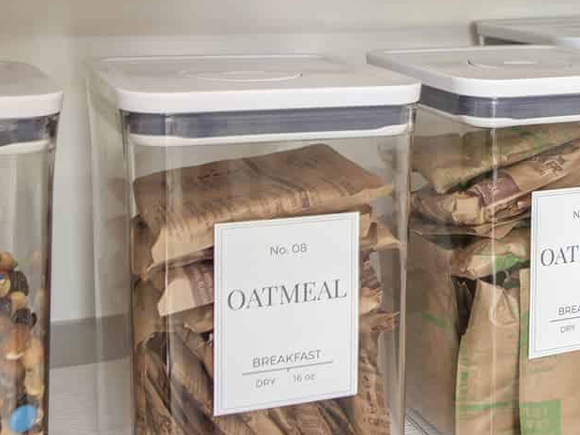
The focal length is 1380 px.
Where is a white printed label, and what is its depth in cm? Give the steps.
Pixel: (286, 311)
Edges: (269, 407), (303, 216)
Size in pixels = sqrt((303 - 269)^2 + (407 - 216)^2) = 194 px
True size ≈ 9.6 cm
Distance from the camera = focal length * true size / size in pixels = 1380 * 9.6 / 194 = 68.3 cm
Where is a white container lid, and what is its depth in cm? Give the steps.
Pixel: (247, 83)
Edges: (95, 80), (415, 87)
Size in pixels = sqrt((415 - 95)^2 + (87 - 80)^2) = 320 px
True size ≈ 16.6 cm
Distance from the camera = focal length * true size / size in pixels = 1380 * 16.6 / 320 = 71.6 cm
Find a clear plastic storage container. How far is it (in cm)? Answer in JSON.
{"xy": [249, 292], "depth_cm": 68.3}
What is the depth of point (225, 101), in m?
0.682
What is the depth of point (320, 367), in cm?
69.8
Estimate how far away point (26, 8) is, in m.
0.916
